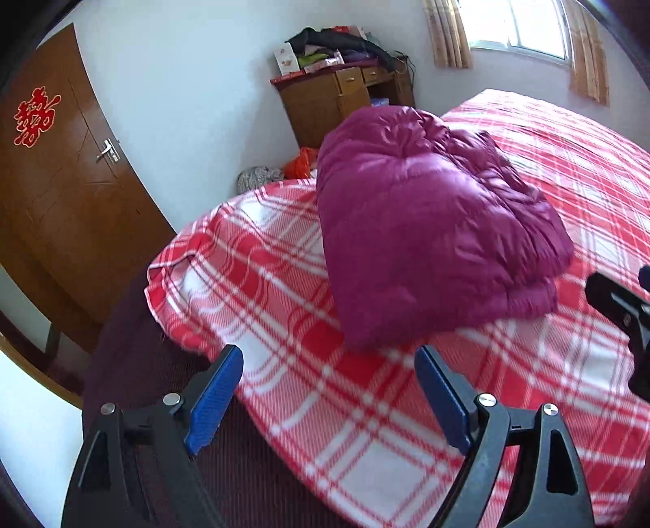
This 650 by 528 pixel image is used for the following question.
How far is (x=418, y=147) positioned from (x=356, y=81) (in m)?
1.512

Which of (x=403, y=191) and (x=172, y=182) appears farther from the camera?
(x=172, y=182)

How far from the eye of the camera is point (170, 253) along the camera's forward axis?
348 mm

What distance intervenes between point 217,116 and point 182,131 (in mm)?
247

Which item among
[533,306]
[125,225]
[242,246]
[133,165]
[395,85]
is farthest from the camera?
[395,85]

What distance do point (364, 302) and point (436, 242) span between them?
6.5 centimetres

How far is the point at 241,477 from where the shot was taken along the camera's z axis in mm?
140

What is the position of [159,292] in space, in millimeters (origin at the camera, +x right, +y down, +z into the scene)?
(-249, 20, 310)

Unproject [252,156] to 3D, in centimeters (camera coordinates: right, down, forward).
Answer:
(-51.4, -84.3, 152.5)

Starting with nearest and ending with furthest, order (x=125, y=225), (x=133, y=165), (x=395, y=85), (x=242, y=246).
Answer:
(x=242, y=246)
(x=125, y=225)
(x=133, y=165)
(x=395, y=85)

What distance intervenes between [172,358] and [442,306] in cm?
27.4

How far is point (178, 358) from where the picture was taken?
0.758ft

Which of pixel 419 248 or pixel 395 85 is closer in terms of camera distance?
pixel 419 248

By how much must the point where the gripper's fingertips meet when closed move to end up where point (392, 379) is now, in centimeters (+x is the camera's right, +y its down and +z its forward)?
(4.5, 3.5, 2.7)

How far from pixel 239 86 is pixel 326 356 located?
5.774 ft

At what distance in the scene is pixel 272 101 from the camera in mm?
1413

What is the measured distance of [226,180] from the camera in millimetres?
1469

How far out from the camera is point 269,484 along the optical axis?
0.134m

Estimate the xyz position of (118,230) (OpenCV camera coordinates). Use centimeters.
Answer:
(-82.2, -19.0, 71.5)

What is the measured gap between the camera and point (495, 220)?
13.8 centimetres

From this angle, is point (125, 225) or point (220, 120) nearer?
point (125, 225)

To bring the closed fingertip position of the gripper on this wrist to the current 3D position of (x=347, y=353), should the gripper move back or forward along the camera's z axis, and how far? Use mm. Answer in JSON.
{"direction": "forward", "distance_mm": 51}

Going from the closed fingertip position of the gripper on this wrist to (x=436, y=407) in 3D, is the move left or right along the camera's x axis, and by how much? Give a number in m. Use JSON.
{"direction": "right", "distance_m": 0.043}

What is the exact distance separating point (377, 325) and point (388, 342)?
1.8 cm

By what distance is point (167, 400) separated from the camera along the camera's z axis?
0.067 m

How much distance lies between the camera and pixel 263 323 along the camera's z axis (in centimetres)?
22.7

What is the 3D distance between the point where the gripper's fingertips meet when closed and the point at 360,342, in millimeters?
49
